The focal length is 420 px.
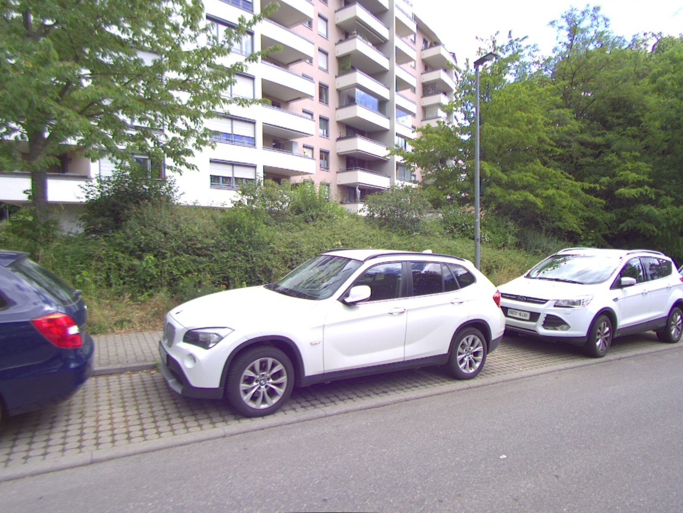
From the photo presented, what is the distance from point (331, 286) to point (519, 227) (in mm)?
13549

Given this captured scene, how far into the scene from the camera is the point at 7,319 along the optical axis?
3108 millimetres

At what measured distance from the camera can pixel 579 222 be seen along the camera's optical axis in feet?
58.0

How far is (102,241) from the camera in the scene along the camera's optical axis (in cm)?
795

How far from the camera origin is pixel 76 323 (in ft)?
11.5

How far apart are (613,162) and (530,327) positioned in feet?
47.5

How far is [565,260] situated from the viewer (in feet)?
29.0

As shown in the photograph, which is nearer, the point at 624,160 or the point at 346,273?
the point at 346,273

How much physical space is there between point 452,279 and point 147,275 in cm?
550

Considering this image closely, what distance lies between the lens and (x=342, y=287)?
14.6 feet

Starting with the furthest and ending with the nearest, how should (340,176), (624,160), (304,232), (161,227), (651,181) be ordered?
(340,176), (651,181), (624,160), (304,232), (161,227)

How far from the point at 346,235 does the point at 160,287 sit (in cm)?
461

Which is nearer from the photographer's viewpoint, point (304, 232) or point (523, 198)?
point (304, 232)

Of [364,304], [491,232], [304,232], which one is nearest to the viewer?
[364,304]

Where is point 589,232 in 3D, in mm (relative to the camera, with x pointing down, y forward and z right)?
(-903, 16871, 9832)

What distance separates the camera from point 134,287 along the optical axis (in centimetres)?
760

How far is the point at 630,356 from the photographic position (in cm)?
685

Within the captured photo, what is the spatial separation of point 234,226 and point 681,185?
17.4m

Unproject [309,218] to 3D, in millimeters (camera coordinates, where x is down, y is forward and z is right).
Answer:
(-993, 11330, -865)

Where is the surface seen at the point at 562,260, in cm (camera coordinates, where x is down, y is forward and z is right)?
(7, 868, 452)

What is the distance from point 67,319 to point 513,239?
1470 cm

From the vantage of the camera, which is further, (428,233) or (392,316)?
(428,233)

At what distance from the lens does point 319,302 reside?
4297 mm
